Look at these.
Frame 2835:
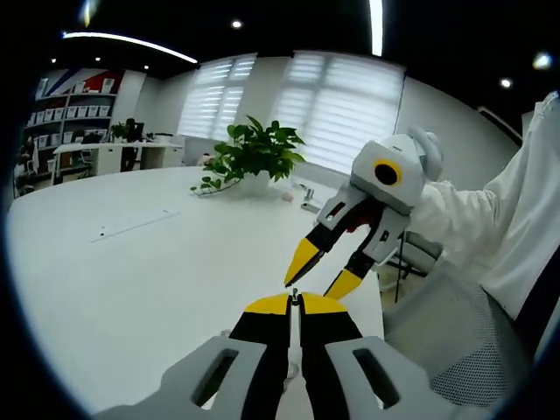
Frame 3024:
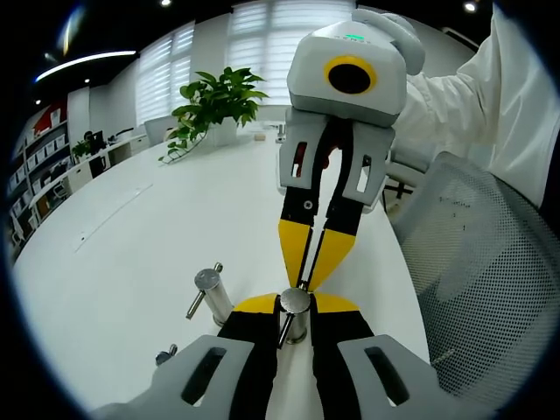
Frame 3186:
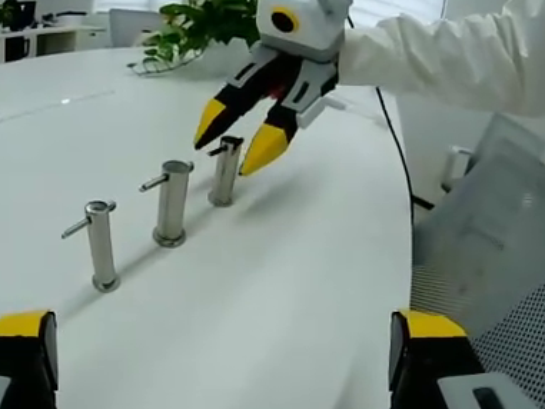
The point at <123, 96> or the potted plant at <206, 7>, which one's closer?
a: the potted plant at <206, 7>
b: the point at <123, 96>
b
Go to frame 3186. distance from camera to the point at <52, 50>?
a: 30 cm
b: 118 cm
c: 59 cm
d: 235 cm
d
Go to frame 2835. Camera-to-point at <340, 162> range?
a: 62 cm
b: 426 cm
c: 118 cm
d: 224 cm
d
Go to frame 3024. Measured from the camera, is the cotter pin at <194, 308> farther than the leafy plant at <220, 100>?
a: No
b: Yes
a
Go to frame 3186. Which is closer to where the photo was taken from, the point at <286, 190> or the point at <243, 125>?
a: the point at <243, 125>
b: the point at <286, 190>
b
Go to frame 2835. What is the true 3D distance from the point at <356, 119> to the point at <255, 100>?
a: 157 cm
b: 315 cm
a
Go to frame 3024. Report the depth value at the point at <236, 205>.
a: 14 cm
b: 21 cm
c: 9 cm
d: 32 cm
d
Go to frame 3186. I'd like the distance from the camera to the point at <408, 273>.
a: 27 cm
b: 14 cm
a
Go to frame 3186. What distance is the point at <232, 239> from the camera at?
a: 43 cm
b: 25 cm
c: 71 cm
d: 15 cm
b
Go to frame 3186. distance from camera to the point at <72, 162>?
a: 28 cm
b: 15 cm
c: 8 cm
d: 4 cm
a
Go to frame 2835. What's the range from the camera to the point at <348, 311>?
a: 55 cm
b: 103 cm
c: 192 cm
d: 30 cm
d
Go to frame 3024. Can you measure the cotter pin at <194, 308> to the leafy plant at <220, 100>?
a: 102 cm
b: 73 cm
b
